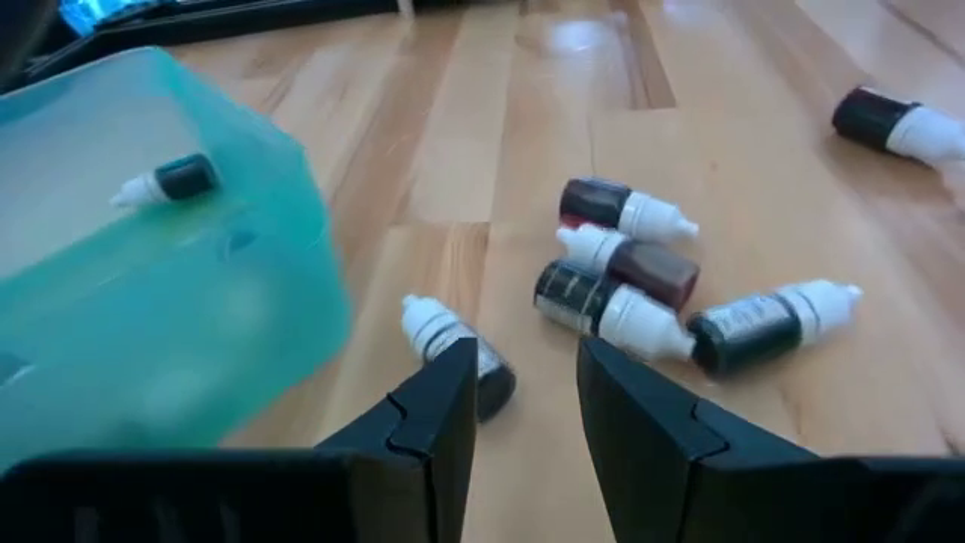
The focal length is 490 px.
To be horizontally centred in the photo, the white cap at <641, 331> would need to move left.
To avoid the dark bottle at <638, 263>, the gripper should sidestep left.
